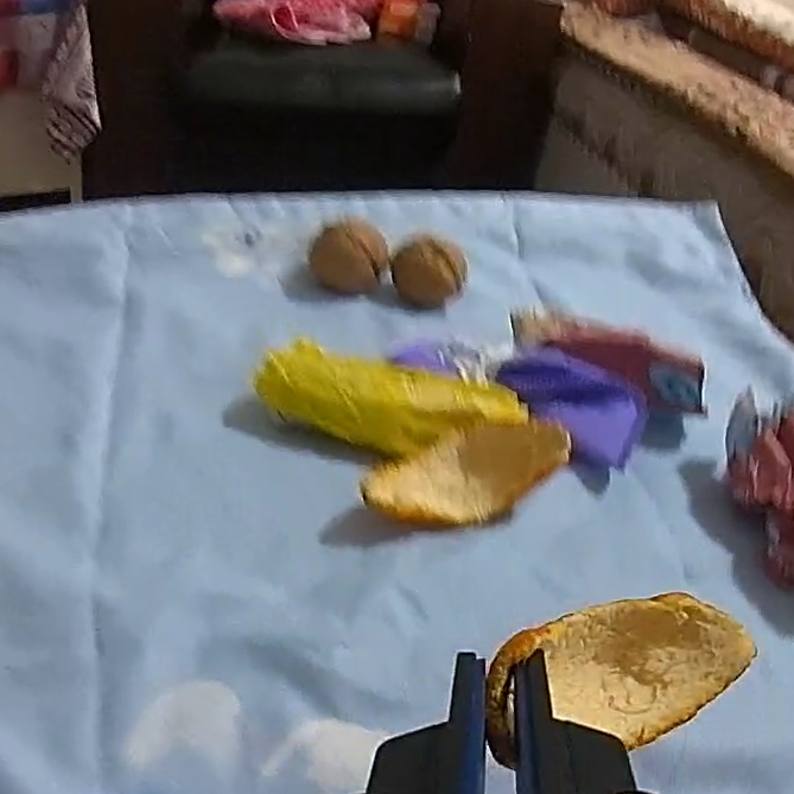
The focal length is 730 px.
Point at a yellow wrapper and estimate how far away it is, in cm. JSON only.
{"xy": [379, 407], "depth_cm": 25.3}
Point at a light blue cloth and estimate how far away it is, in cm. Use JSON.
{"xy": [23, 610], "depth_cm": 18.1}
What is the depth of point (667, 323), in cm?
38.2
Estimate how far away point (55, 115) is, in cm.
106.3
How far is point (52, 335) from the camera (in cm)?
26.9
